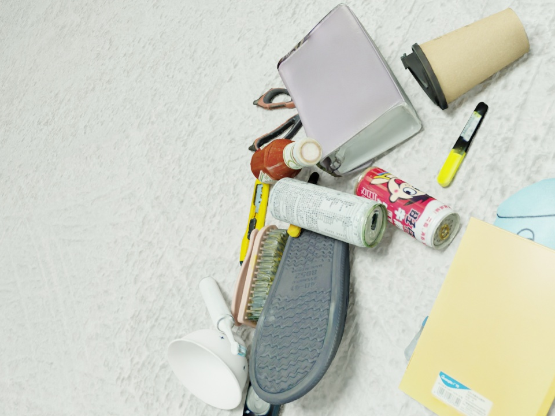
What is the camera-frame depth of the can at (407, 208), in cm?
65.2
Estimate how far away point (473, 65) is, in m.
0.628
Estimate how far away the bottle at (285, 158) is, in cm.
72.0
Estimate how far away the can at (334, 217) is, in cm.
66.0
